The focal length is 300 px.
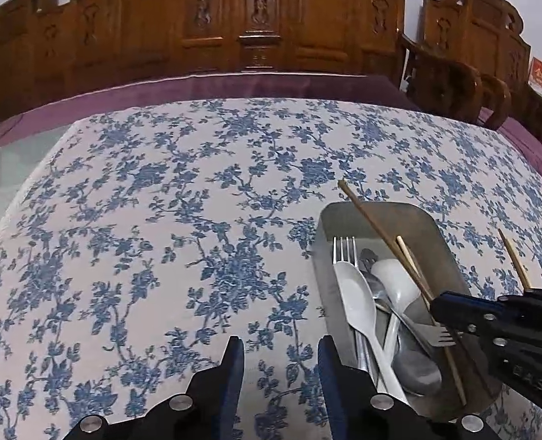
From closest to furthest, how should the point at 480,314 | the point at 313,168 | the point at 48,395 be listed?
1. the point at 480,314
2. the point at 48,395
3. the point at 313,168

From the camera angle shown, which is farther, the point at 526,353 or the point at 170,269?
the point at 170,269

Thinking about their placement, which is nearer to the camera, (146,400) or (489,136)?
(146,400)

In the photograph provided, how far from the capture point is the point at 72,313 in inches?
9.53

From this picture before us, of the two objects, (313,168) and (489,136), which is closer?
(313,168)

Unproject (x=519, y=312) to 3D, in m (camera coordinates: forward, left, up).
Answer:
(0.137, -0.157, -0.051)

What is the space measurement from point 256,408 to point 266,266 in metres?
0.136

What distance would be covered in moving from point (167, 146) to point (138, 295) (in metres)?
0.268

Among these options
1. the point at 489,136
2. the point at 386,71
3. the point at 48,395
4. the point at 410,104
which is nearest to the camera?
the point at 48,395

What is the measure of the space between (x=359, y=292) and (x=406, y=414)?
0.176 metres

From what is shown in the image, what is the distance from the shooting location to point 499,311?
14.0 centimetres

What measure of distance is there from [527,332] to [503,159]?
0.607 m

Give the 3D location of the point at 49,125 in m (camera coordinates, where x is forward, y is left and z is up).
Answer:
(0.847, 0.794, 0.381)

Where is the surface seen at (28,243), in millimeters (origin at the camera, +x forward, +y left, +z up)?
(304, 317, -15)

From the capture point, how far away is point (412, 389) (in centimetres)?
19.0

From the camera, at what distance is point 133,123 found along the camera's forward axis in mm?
517

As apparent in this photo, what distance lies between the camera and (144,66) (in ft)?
3.449

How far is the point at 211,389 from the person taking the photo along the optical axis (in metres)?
0.085

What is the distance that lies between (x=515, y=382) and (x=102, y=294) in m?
0.327

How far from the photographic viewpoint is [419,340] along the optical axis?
0.751 feet

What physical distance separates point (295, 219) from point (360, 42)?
3.594ft

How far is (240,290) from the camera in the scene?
0.886 feet

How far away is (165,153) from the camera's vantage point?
1.435 ft
